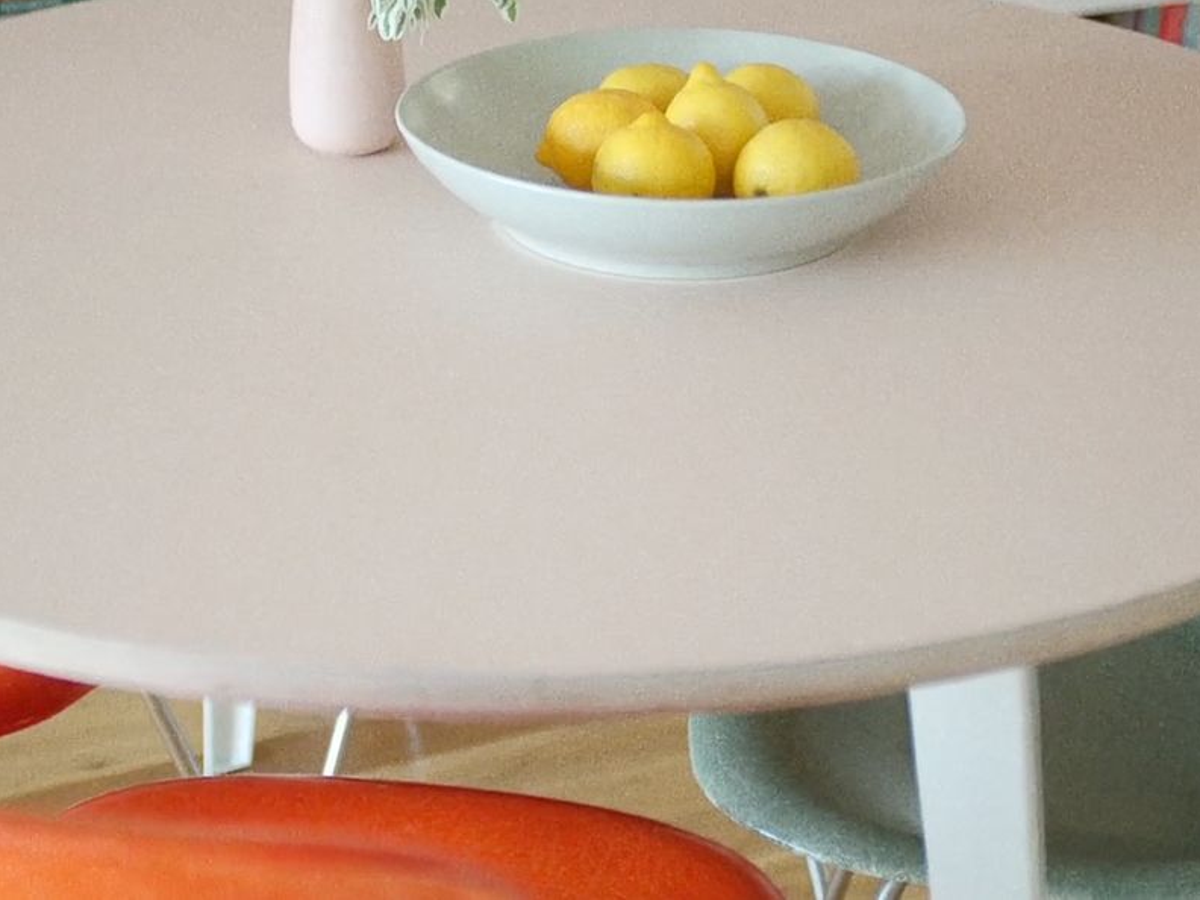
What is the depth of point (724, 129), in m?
1.38
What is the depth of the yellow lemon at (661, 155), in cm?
133.4
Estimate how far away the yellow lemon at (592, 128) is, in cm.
138.9
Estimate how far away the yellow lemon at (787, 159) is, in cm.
132.4
